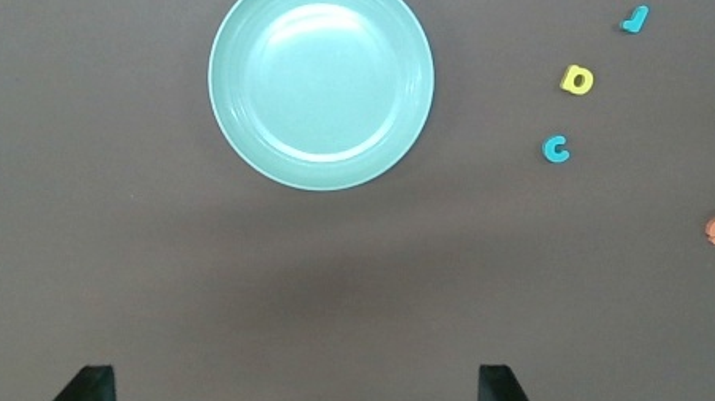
> Give the depth of the green plate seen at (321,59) relative to the camera. Reply in plain English.
Estimated at 555 millimetres.
